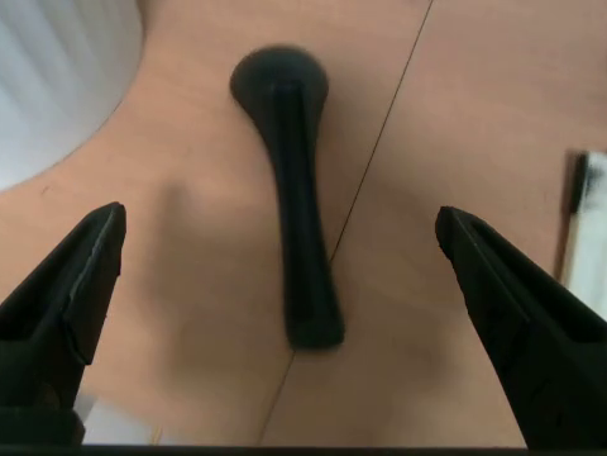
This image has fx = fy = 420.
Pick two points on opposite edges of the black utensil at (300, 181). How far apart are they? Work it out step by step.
Physical size ≈ 14.4 cm
Opposite edges: (270, 47), (338, 345)
Apparent size = sqrt((338 - 270)^2 + (345 - 47)^2) = 306 px
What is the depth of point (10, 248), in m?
0.189
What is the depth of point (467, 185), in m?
0.203
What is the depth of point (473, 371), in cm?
16.8
